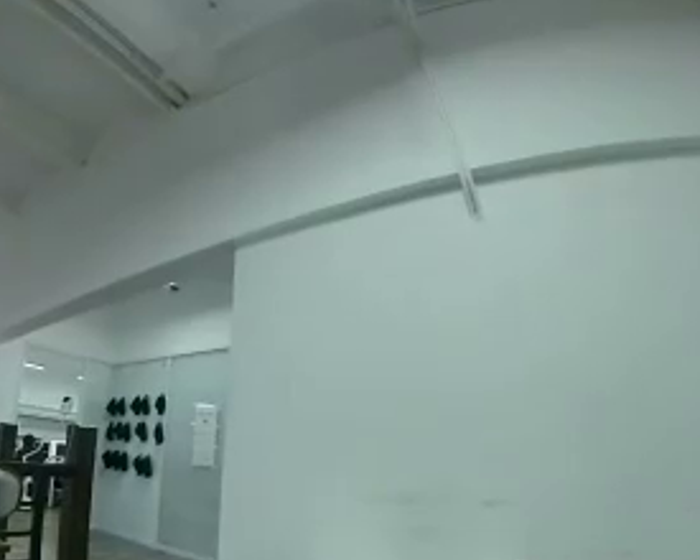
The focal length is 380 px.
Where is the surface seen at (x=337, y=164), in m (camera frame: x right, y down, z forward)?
(-0.041, -0.469, 1.624)

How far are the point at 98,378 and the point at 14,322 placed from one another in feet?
6.436

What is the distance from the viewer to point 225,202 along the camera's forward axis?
70.79 inches

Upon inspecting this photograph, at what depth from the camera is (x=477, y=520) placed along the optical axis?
972 millimetres

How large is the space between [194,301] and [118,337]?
1.468m

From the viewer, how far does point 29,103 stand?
2.210 metres

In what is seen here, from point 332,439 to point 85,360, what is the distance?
169.33 inches

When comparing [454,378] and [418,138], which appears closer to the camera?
[454,378]

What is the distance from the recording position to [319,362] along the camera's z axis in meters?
1.347

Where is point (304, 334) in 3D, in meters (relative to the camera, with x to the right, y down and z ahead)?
(-0.163, 0.197, 1.413)

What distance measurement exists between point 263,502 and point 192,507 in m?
2.649

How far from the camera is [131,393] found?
12.966 ft

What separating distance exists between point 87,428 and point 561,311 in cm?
235.6

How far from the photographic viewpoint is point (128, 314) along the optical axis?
4144mm

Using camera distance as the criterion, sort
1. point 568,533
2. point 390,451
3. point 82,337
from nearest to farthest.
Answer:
point 568,533
point 390,451
point 82,337

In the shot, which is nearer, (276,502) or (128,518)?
(276,502)

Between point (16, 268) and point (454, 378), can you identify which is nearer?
point (454, 378)

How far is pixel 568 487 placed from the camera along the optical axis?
940 millimetres

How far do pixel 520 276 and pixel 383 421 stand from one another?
620 mm

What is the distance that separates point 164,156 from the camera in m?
2.182

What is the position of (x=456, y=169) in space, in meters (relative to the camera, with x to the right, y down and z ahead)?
(0.373, -0.386, 1.413)

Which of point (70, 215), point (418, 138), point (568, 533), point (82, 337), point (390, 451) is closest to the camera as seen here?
point (568, 533)

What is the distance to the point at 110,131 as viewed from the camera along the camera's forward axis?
8.761 ft
